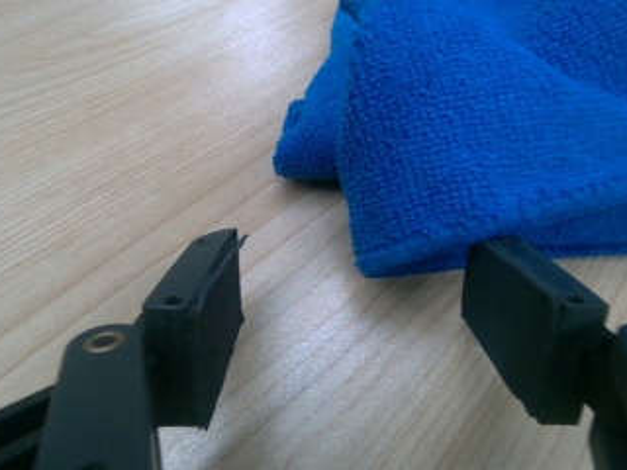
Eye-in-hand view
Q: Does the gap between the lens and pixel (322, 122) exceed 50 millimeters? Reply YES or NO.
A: YES
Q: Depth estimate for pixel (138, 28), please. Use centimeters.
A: About 17.9 centimeters
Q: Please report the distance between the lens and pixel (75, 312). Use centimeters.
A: About 11.7 centimeters
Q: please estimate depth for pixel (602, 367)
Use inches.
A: About 2.5 inches
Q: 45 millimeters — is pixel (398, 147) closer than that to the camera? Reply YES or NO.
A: NO
